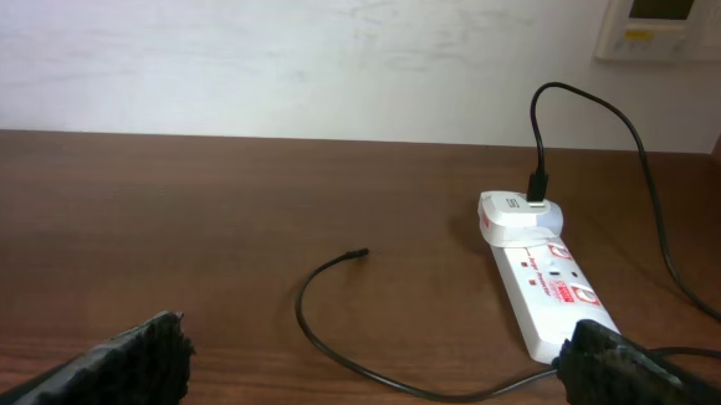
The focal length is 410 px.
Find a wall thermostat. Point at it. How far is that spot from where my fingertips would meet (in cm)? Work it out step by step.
Where the fingertips would meet: at (378, 337), depth: about 9.5 cm
Wall thermostat: at (658, 9), depth: about 52.2 cm
Forward = object depth - fingertip depth = 52.2 - 9.5 = 42.7 cm
Right of the fingertips: about 36.5 cm
Down from the fingertips: about -27.0 cm
Distance = sqrt(forward^2 + right^2 + down^2) = sqrt(42.7^2 + 36.5^2 + (-27.0)^2) = 62.3 cm
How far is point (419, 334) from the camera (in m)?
0.307
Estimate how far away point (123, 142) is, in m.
0.584
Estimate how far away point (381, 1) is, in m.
0.529
